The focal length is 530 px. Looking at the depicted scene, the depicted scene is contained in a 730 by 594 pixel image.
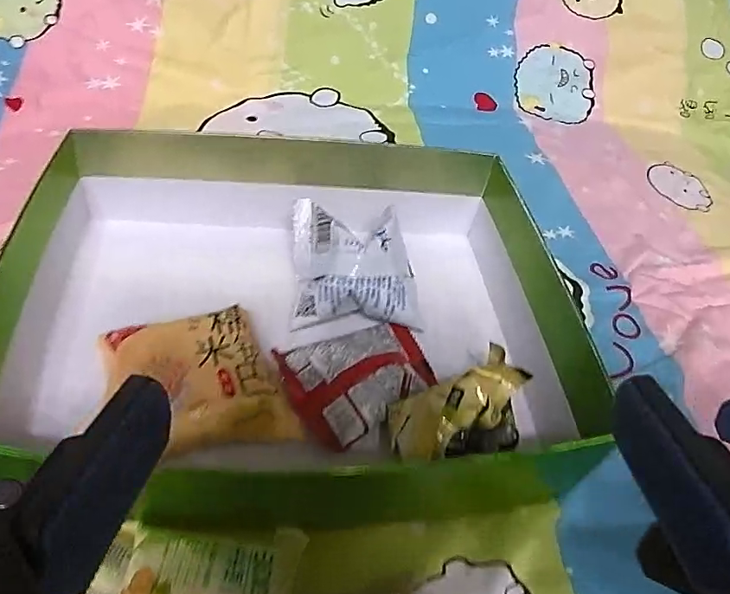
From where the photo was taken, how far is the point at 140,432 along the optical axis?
0.315ft

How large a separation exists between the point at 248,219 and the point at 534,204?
22.9cm

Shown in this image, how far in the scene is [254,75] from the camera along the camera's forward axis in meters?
0.449

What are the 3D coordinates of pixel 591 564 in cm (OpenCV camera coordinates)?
(10.9, 13.8, 22.4)

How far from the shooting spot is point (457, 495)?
20.7cm

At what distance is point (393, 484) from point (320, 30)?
0.420 meters

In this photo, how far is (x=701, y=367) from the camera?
12.35 inches

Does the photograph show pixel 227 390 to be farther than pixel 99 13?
No

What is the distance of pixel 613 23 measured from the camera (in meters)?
0.516

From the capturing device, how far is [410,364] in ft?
0.910

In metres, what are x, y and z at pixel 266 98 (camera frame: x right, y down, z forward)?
(-0.092, -0.179, 0.454)

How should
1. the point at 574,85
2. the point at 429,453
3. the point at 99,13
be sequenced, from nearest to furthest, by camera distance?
the point at 429,453 < the point at 99,13 < the point at 574,85

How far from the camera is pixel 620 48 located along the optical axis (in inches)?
20.57

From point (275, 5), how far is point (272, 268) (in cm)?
27.3

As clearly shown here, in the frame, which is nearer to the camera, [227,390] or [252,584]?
[252,584]

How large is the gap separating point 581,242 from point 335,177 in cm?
20.2

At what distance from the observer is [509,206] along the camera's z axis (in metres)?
0.305

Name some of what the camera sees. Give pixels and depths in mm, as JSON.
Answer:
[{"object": "orange packet", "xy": [215, 365], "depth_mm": 238}, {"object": "red-and-white packet", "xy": [358, 383], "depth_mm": 260}, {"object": "gold wrapper", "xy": [462, 409], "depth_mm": 215}, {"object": "silver packet", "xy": [349, 270], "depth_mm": 274}, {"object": "green box", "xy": [362, 491], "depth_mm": 187}, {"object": "cartoon bed cover", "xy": [700, 201], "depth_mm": 456}]
